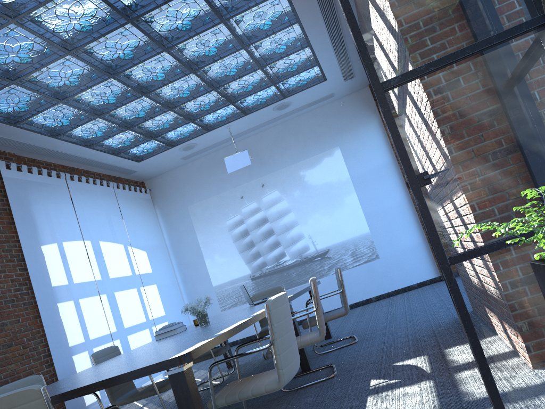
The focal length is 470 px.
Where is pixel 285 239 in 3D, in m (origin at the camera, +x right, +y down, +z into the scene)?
(0.25, 0.34, 9.61)

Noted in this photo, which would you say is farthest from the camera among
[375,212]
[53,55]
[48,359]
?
[375,212]

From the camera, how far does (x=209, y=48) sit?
592 centimetres

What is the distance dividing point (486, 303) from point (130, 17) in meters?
4.41

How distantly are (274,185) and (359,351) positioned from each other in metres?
5.14

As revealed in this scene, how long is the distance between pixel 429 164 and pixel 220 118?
262 inches

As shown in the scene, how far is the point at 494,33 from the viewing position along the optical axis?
80.2 inches

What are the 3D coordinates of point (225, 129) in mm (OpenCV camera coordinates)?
(-890, -1779, 8914)

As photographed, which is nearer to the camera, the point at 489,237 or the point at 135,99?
the point at 489,237

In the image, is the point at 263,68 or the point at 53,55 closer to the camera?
the point at 53,55

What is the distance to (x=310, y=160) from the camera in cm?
952

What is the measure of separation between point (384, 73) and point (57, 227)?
20.6ft

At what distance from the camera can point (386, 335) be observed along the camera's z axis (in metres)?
5.47

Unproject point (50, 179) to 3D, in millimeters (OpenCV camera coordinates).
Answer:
(-3468, -682, 7377)

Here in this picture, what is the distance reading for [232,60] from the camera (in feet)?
21.1

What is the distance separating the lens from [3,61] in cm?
482

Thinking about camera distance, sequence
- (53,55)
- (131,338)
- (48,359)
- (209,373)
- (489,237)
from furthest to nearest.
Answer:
(131,338)
(48,359)
(53,55)
(209,373)
(489,237)

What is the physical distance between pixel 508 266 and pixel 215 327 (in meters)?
2.50

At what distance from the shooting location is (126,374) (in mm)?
2582

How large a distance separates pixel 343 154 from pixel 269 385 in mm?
6881

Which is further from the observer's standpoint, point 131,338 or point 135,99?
point 131,338

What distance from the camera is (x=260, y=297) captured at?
7.23 m

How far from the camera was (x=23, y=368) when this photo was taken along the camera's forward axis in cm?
576
